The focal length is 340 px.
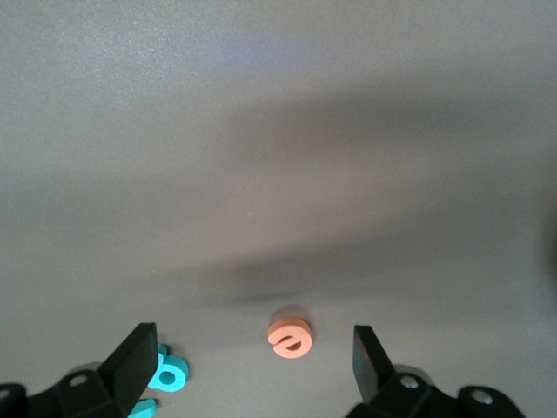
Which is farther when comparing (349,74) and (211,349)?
(211,349)

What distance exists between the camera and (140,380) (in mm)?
132

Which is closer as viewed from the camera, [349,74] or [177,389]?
[349,74]

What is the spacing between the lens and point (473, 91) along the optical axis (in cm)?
15.9

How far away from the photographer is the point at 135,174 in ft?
0.576

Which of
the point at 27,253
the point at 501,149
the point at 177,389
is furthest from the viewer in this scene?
the point at 177,389

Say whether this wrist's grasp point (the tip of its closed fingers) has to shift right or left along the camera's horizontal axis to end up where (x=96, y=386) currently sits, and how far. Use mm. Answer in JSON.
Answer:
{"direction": "left", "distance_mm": 46}

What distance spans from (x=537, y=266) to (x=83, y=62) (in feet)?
0.863

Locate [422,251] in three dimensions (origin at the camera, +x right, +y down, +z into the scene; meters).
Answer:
(0.080, 0.023, 0.189)

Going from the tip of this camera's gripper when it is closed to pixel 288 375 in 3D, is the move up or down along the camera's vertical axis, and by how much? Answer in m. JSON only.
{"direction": "down", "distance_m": 0.051}

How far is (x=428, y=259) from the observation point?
0.626 feet

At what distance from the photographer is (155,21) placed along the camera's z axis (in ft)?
0.492

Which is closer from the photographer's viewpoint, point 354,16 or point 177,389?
point 354,16

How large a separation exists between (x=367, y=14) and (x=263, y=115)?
6.4 cm

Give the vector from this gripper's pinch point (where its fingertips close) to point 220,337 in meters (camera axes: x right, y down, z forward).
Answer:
(-0.027, 0.021, 0.049)

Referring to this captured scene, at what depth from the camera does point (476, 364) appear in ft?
0.715

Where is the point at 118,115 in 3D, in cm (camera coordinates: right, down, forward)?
(-8.0, -4.7, 16.5)

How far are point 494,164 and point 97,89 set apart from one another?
20.1cm

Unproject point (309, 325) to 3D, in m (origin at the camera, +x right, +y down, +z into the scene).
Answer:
(0.018, 0.071, 0.209)

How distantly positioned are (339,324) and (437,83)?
14.5 cm

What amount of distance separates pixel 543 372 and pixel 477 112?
0.181 metres

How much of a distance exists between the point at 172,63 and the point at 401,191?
0.130m

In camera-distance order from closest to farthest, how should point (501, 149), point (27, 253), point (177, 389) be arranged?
1. point (501, 149)
2. point (27, 253)
3. point (177, 389)

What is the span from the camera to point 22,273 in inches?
7.80

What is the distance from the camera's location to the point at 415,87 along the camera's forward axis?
6.24 inches

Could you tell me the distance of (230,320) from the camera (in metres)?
0.208

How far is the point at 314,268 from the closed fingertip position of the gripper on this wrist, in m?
0.050
